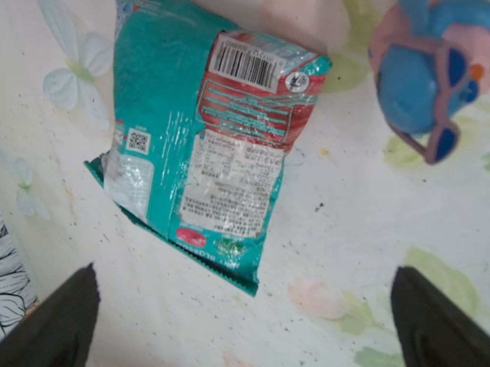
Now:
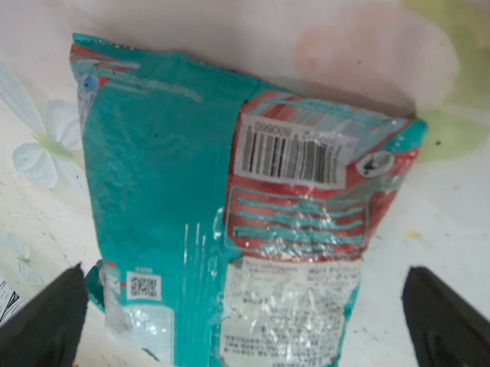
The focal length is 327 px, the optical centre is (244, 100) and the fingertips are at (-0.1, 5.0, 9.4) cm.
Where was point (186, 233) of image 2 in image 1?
[172, 106]
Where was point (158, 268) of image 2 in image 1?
[150, 128]
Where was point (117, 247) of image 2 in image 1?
[127, 110]
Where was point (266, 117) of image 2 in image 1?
[233, 38]
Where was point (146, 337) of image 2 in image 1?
[132, 186]
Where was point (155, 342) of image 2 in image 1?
[137, 191]
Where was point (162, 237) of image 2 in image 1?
[156, 106]
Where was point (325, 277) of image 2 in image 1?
[257, 158]
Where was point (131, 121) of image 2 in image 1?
[150, 32]
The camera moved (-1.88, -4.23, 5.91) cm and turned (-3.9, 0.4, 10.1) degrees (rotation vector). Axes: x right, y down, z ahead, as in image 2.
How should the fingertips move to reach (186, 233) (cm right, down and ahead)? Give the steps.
Same point in image 1: (172, 106)
Lens distortion: small
Without the rotation = (172, 106) rotated by (3.9, -0.4, -10.1) degrees = (170, 97)
Disparity in y = 97 - 233 = -136 px
Pixels from centre = 97 - 100 = -3 px
Depth = (focal length * move down - pixels from centre * move ahead) / disparity = (327 * (-4.23) - (-3) * 5.91) / (-136) = (-1383.21 - (-17.73)) / (-136) = -1365.48 / (-136) = 10.0 cm
Right of the camera: about -1.8 cm
Down from the camera: about 3.8 cm
Offset = (right, down, depth) - fingertips = (-1.8, 3.8, 10.0) - (-0.1, 5.0, 9.4) = (-1.7, -1.2, 0.6) cm
Between the fingers? maybe
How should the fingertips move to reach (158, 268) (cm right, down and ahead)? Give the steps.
Same point in image 1: (150, 128)
Lens distortion: small
Without the rotation = (150, 128) rotated by (3.9, -0.4, -10.1) degrees = (152, 122)
Disparity in y = 122 - 268 = -146 px
Pixels from centre = 122 - 100 = 22 px
Depth = (focal length * move down - pixels from centre * move ahead) / disparity = (327 * (-4.23) - 22 * 5.91) / (-146) = (-1383.21 - 130.02) / (-146) = -1513.23 / (-146) = 10.4 cm
Right of the camera: about -2.7 cm
Down from the camera: about 4.9 cm
Offset = (right, down, depth) - fingertips = (-2.7, 4.9, 10.4) - (-0.1, 5.0, 9.4) = (-2.6, -0.1, 1.0) cm
Between the fingers? maybe
